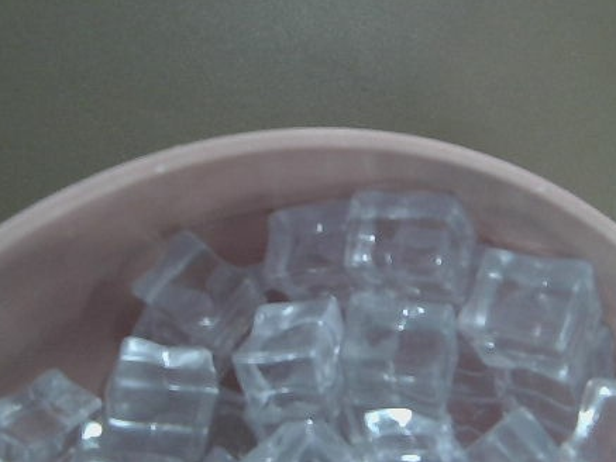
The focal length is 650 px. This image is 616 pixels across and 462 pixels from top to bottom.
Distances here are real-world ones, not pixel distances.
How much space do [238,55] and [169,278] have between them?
90 millimetres

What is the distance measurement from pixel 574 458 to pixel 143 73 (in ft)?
0.54

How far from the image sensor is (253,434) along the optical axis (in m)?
0.15

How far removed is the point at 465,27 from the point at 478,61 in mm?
12

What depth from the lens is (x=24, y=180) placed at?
20.0 cm

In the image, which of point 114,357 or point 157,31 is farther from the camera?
point 157,31

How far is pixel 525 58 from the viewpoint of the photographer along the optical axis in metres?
0.23

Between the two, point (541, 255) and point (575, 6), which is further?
point (575, 6)

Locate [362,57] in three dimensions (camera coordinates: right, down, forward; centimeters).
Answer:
(1.9, -5.9, 22.1)

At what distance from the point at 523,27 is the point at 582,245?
11.1 centimetres

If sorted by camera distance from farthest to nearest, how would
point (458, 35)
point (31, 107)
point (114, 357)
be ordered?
1. point (458, 35)
2. point (31, 107)
3. point (114, 357)

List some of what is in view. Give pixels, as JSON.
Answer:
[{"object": "ice", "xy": [389, 354]}]

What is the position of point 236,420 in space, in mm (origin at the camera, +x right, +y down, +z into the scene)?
(-17, 45, 153)

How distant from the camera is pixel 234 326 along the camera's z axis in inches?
6.11

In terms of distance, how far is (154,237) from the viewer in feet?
0.50

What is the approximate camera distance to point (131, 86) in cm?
20.7

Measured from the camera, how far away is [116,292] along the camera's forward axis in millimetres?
156

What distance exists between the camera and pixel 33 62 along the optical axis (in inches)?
7.91
